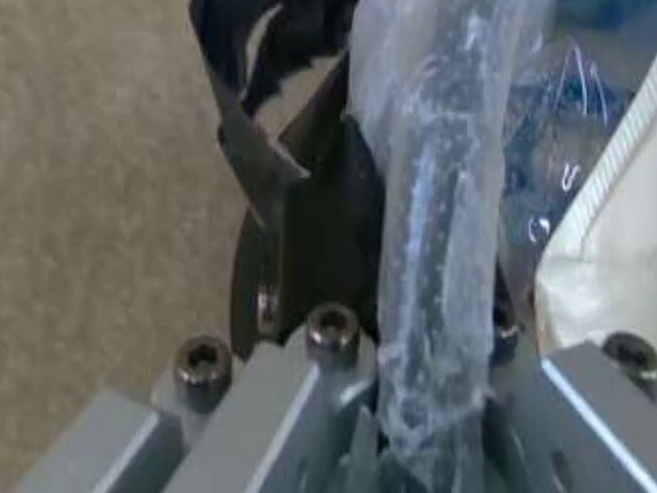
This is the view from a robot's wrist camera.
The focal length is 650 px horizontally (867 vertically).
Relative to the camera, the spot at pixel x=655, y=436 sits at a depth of 3.2 in.
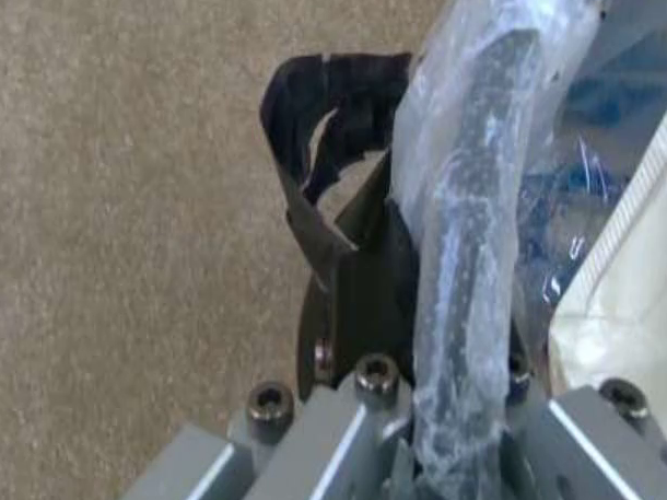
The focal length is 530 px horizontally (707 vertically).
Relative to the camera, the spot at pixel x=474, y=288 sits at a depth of 3.8 in.
